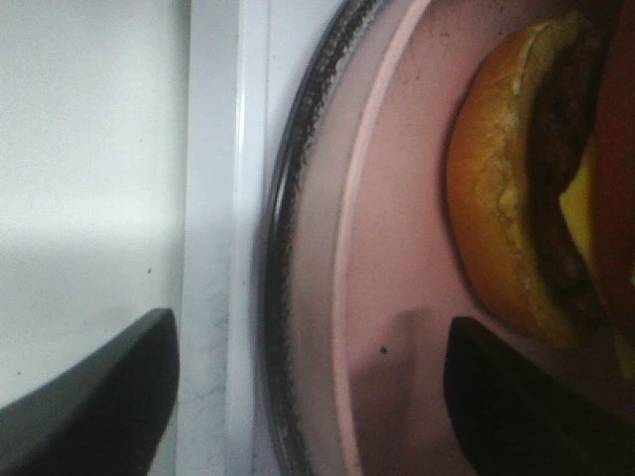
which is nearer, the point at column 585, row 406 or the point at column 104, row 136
The point at column 585, row 406.
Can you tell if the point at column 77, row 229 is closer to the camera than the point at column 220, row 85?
No.
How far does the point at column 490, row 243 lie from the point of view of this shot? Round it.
13 cm.
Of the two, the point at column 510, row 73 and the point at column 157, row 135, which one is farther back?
The point at column 157, row 135.
